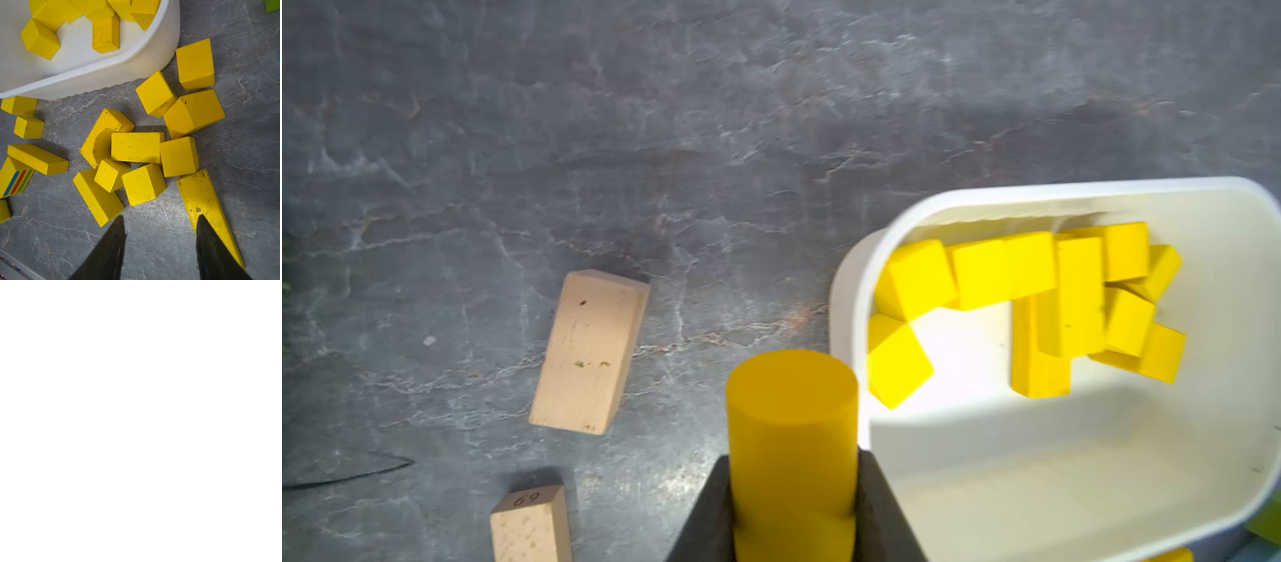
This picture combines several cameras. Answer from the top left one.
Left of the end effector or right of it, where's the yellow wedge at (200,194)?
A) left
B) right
B) right
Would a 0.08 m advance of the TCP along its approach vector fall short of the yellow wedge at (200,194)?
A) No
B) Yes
A) No
